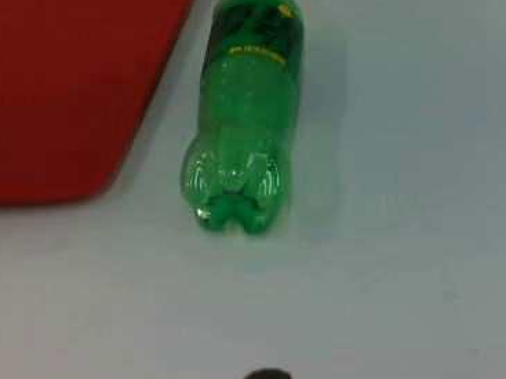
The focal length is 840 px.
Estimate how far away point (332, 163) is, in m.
0.525
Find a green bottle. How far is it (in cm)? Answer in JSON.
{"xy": [236, 166], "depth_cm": 46.2}
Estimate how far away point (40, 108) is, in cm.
55.4
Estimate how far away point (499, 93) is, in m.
0.565
